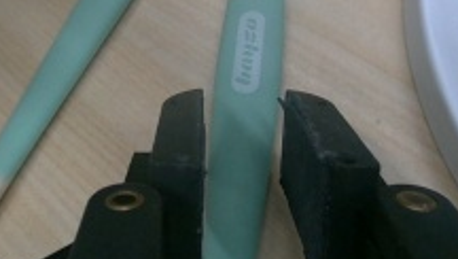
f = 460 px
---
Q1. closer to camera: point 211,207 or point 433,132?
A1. point 211,207

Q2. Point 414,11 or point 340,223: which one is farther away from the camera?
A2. point 414,11

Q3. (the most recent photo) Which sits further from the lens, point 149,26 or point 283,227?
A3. point 149,26

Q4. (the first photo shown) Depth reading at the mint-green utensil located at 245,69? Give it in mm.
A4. 104

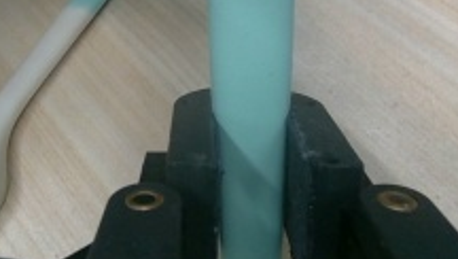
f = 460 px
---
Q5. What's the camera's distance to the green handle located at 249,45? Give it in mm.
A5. 79

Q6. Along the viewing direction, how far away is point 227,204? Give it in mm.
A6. 84

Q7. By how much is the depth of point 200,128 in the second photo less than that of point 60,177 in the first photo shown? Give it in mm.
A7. 42

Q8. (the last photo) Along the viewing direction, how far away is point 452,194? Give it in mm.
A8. 114

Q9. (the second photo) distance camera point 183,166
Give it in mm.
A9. 71

